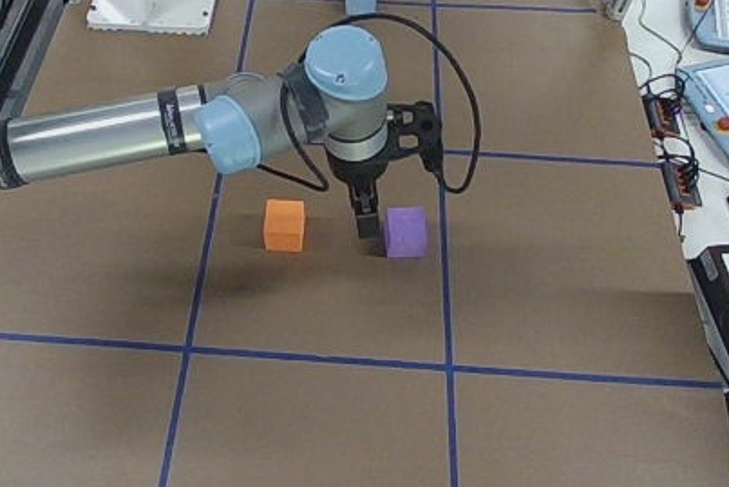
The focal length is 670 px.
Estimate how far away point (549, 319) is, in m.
1.05
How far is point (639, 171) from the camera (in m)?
1.21
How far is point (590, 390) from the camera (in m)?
0.98
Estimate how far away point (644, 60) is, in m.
1.50
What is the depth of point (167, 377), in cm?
99.7
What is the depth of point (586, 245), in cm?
112.1
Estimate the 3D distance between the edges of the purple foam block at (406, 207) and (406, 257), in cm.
8.5
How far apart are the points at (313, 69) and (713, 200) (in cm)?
103.0
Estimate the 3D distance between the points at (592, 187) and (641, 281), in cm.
18.5
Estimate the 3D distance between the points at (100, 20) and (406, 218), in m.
0.79
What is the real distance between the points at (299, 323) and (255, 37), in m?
0.63
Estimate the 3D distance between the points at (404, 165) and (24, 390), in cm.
71.4
